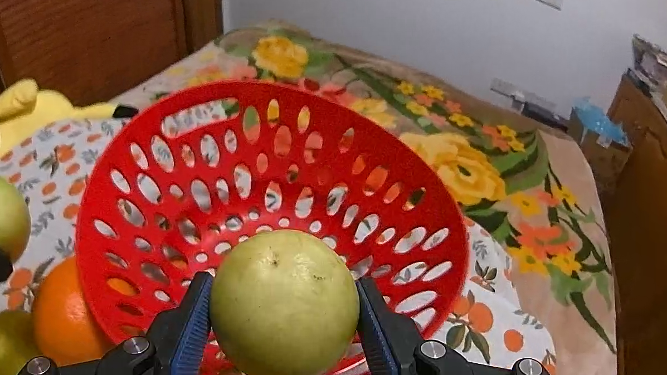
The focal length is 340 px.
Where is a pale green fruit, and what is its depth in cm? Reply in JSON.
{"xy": [285, 309], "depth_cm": 8.8}
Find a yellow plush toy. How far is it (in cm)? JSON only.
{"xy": [24, 108], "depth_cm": 59.4}
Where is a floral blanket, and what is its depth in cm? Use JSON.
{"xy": [516, 178], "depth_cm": 77.4}
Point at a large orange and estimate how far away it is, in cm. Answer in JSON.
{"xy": [68, 334], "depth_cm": 15.3}
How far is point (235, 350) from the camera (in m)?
0.09
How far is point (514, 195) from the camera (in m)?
0.72
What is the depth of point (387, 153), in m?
0.25
